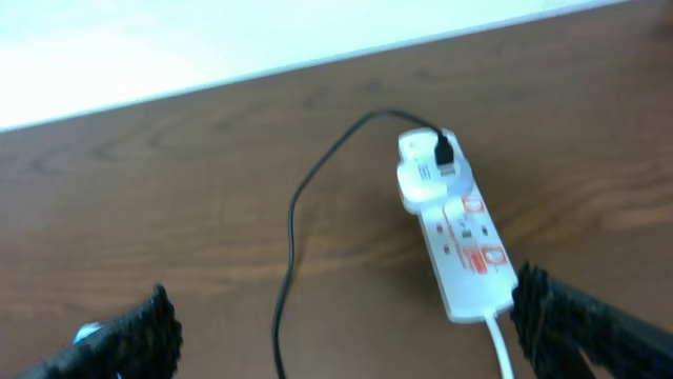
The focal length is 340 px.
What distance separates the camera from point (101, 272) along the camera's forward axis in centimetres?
39.7

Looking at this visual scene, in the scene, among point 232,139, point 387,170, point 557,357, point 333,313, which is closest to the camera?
point 557,357

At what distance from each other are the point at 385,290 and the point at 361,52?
1.253ft

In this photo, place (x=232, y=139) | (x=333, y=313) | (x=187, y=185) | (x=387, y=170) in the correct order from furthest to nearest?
1. (x=232, y=139)
2. (x=187, y=185)
3. (x=387, y=170)
4. (x=333, y=313)

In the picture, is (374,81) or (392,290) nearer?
(392,290)

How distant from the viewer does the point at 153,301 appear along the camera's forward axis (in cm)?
8.7

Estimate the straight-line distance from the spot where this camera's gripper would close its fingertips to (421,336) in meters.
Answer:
0.239

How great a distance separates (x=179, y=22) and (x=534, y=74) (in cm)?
49.5

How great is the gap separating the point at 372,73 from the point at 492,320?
0.373 m

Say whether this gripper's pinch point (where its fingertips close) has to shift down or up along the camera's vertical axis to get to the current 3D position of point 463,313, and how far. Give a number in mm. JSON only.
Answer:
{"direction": "down", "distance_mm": 69}

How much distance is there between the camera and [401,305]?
0.318 metres

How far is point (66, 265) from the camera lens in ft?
1.347

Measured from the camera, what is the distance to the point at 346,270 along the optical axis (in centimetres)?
34.7

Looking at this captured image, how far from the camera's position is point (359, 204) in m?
0.387

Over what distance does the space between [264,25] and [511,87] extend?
0.354m

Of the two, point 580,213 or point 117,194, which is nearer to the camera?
point 580,213

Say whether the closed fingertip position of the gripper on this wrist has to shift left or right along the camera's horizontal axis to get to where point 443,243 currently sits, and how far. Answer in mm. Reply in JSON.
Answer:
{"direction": "right", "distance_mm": 103}

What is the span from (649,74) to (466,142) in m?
0.246

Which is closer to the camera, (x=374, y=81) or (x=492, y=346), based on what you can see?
(x=492, y=346)

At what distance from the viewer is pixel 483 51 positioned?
1.632 ft

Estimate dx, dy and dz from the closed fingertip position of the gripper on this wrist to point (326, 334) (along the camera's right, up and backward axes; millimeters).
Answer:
(-6, -100, -220)

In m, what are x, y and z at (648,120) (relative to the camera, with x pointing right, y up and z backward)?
(0.356, 0.076, -0.382)

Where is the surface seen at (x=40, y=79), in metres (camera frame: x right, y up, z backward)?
(-0.459, 0.170, -0.531)

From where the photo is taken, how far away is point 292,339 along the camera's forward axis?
0.317 metres

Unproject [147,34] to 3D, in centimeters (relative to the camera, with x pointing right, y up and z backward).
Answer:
(-26.7, 22.2, -48.8)

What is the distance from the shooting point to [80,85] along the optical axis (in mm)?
545

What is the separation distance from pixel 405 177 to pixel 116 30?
459 mm
